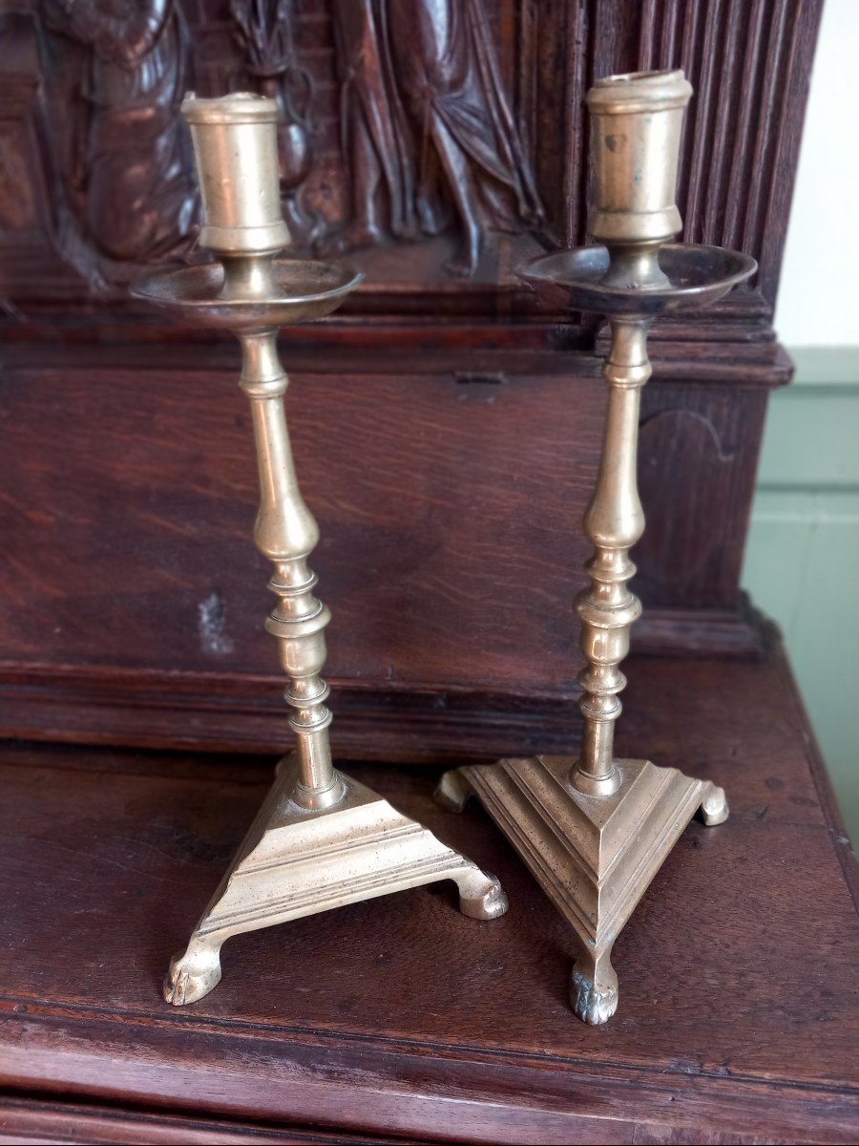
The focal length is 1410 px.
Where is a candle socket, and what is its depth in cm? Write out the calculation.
Pixel: (636, 172)
Endpoints: (631, 286), (640, 74)
Span in the image = sqrt((640 - 631)**2 + (286 - 74)**2) = 212 px
Real span ~ 6.1 cm
Distance from the camera = focal length * real span / span in the image = 1410 * 6.1 / 212 = 40.6 cm
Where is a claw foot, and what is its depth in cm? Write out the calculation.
Pixel: (594, 986)
Endpoints: (592, 1026), (597, 950)
Span in the image = sqrt((597 - 592)**2 + (1026 - 950)**2) = 76 px
Real span ~ 2.5 cm
Distance from the camera = focal length * real span / span in the image = 1410 * 2.5 / 76 = 46.4 cm
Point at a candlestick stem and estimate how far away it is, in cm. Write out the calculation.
Pixel: (291, 569)
Endpoints: (257, 332), (322, 803)
Span in the image = sqrt((322 - 257)**2 + (803 - 332)**2) = 475 px
Real span ~ 15.5 cm
Distance from the camera = focal length * real span / span in the image = 1410 * 15.5 / 475 = 46.0 cm
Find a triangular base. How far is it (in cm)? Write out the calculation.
Pixel: (319, 873)
Endpoints: (171, 963), (431, 836)
Span in the image = sqrt((431 - 171)**2 + (963 - 836)**2) = 289 px
Real span ~ 9.9 cm
Distance from the camera = focal length * real span / span in the image = 1410 * 9.9 / 289 = 48.3 cm
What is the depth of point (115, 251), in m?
0.54
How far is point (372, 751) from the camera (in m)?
0.56
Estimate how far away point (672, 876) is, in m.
0.51
